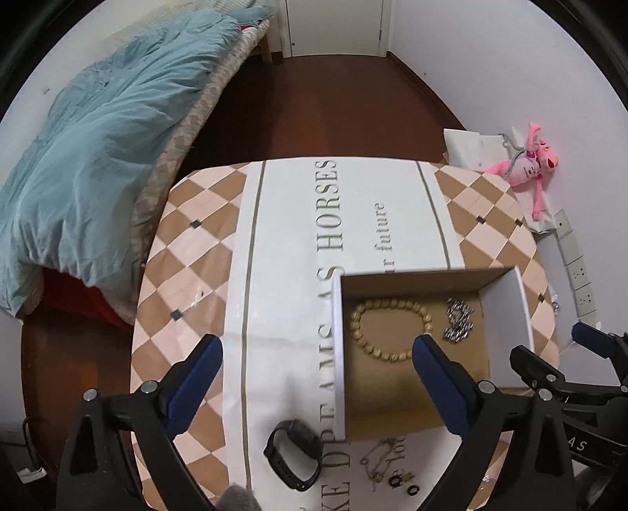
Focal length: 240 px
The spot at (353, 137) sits 39.2 in from the camera.
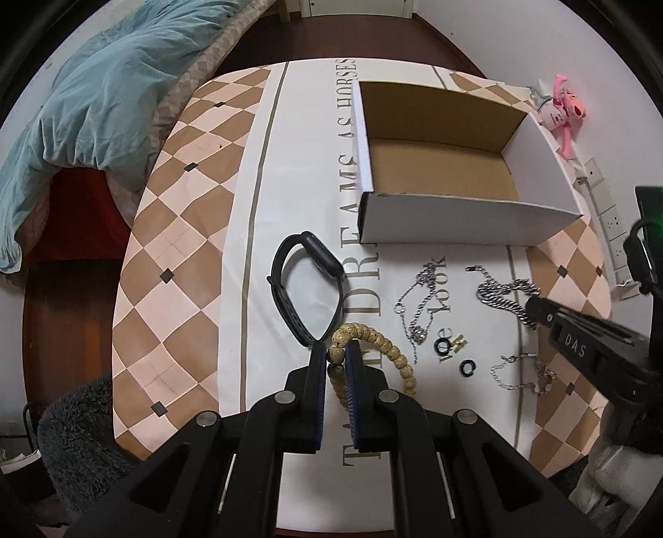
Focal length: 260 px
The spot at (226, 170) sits 8.7 in from the camera.
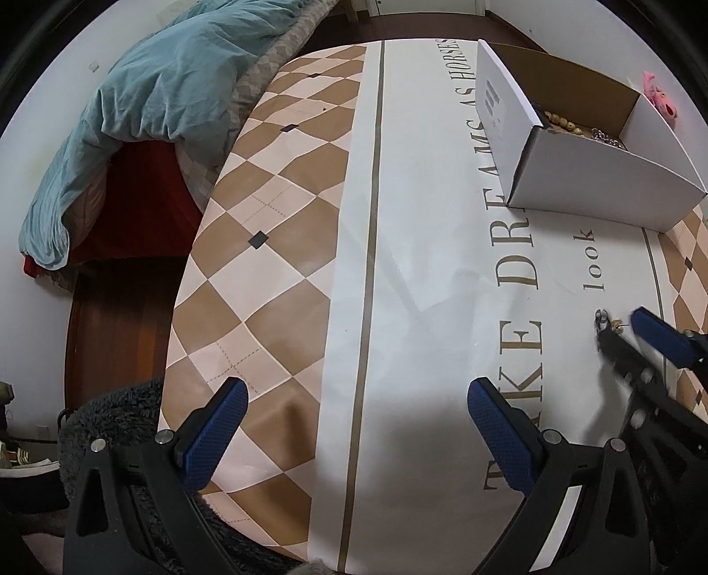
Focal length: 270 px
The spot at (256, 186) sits 7.9 in from the camera.
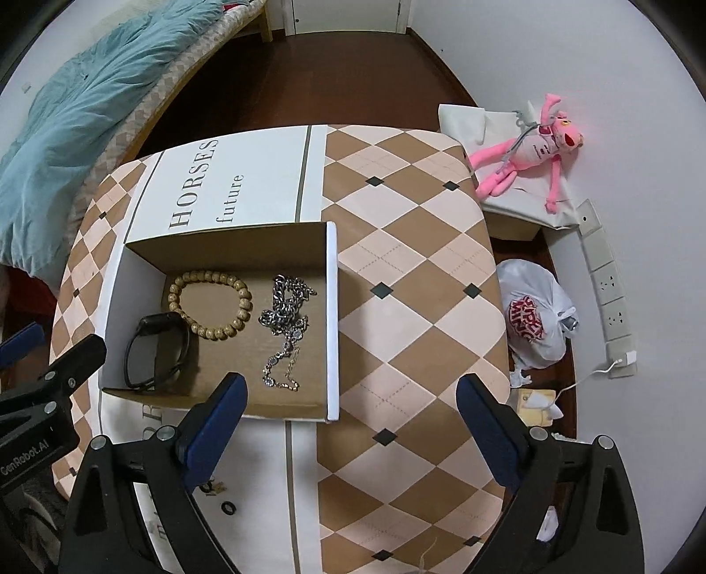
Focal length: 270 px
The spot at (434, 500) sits 6.9 in from the camera.
